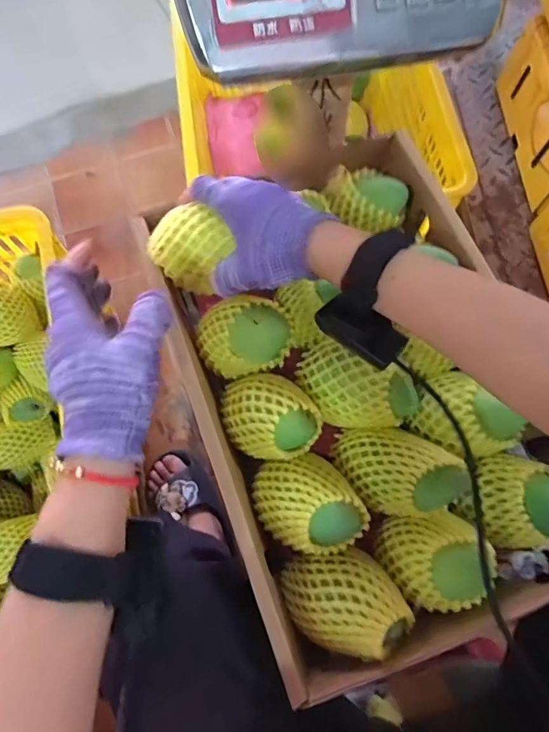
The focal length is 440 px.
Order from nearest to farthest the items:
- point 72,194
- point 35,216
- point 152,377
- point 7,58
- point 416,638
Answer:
point 152,377 < point 416,638 < point 35,216 < point 72,194 < point 7,58

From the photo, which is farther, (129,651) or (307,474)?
(307,474)

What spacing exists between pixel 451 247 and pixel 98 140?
0.92 m

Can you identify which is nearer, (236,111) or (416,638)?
(416,638)

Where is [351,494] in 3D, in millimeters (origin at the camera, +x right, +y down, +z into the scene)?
(60, 100, 344)

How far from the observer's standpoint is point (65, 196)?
0.98m

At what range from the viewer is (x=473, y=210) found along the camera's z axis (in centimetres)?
72.2

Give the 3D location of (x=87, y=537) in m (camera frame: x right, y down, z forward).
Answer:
(-0.098, 0.090, 0.232)

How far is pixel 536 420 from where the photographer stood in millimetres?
266

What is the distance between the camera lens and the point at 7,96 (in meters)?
2.00

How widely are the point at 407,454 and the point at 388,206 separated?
229 millimetres

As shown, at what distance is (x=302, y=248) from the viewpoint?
0.32 metres

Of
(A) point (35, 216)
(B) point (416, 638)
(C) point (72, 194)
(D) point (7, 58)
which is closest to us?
(B) point (416, 638)

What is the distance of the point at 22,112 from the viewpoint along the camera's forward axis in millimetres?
2042

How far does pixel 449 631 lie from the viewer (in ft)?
1.03

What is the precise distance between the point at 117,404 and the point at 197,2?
28.7cm

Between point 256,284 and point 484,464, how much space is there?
9.47 inches

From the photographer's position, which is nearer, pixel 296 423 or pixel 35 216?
pixel 296 423

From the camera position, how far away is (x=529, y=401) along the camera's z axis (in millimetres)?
266

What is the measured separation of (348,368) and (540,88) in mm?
631

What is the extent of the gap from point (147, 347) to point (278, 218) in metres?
0.14

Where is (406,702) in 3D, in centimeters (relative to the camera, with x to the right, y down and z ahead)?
(13.1, 33.2, 43.5)

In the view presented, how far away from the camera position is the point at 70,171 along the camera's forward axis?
1.00m
